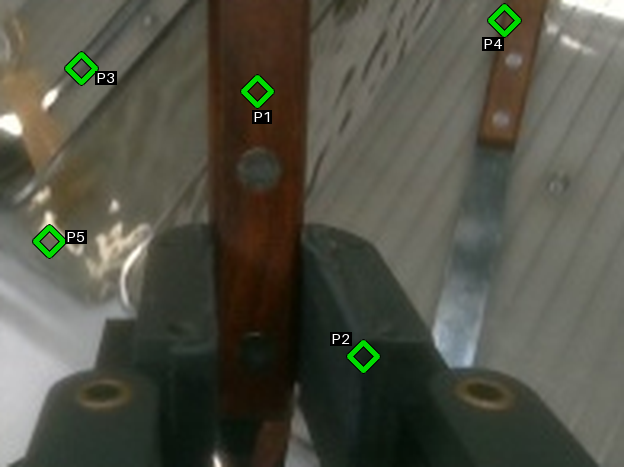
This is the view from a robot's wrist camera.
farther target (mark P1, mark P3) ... Mark P3.
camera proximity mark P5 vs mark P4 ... Mark P5.
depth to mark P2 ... 7.3 centimetres.
